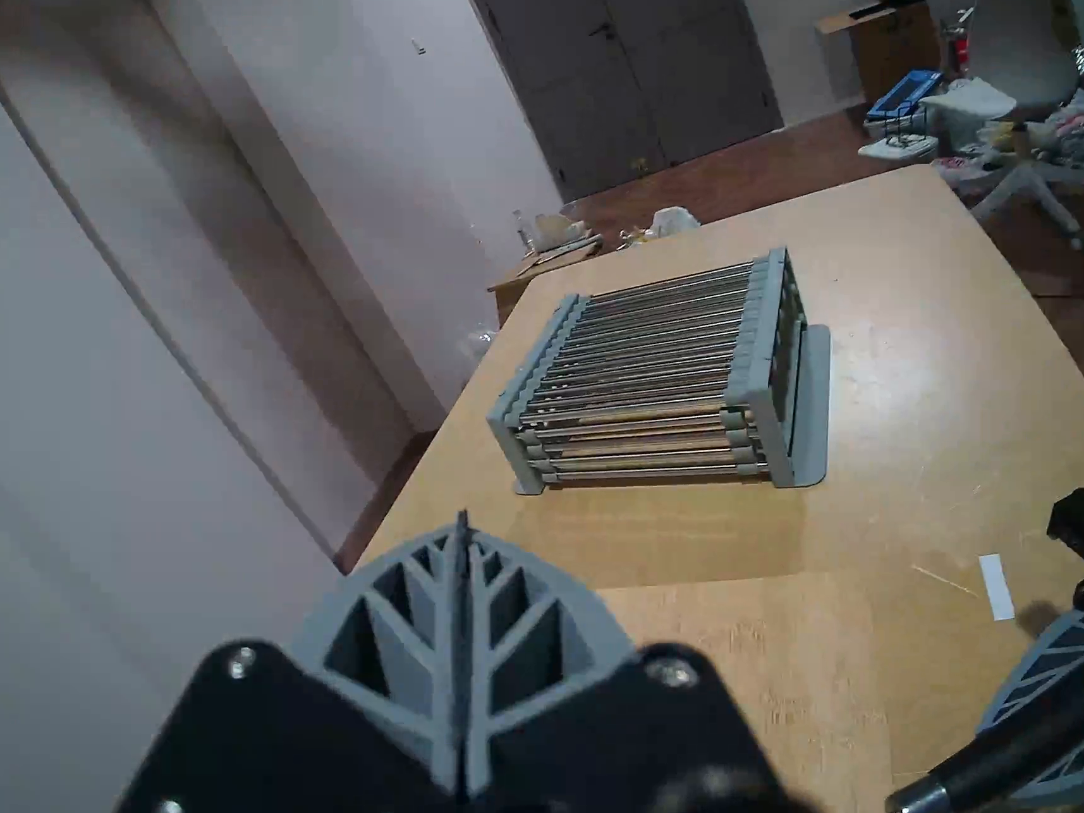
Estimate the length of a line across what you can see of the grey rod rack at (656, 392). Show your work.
True size ≈ 27.3 cm
Opposite edges: (513, 375), (828, 366)
Size in pixels = sqrt((828 - 513)^2 + (375 - 366)^2) = 315 px
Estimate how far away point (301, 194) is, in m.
2.041
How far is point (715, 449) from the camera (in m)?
0.458
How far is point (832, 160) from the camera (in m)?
2.868
